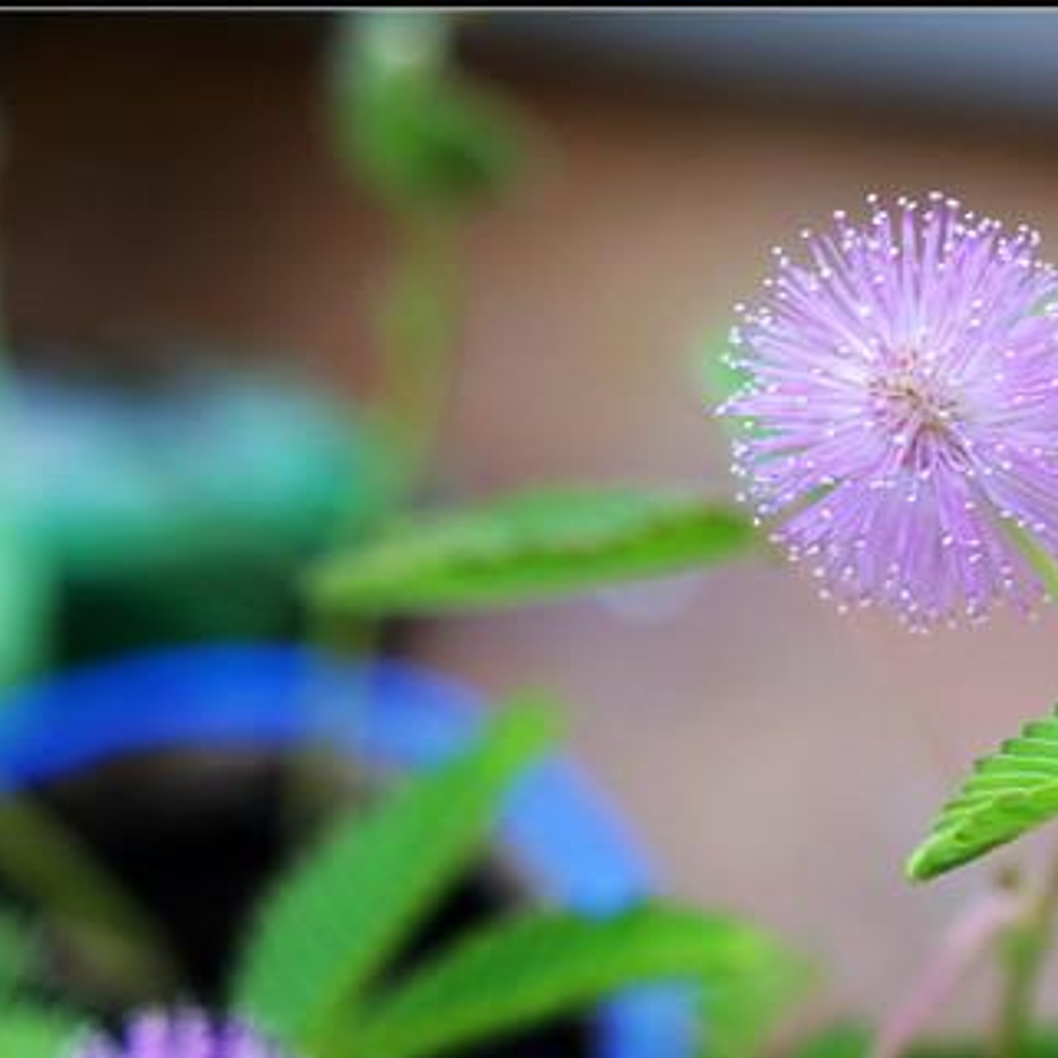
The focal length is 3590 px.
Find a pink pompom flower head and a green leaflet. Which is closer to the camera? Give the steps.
Pink pompom flower head: pixel (924, 410), depth ≈ 15.5 cm
Green leaflet: pixel (532, 552), depth ≈ 19.1 cm
Comparison: 15.5 < 19.1
Answer: pink pompom flower head
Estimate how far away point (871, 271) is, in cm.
15.7
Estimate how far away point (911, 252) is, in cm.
15.6
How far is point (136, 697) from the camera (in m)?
0.28
